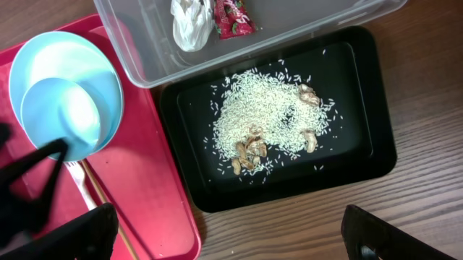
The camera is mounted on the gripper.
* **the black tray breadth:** 0.20m
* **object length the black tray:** 0.28m
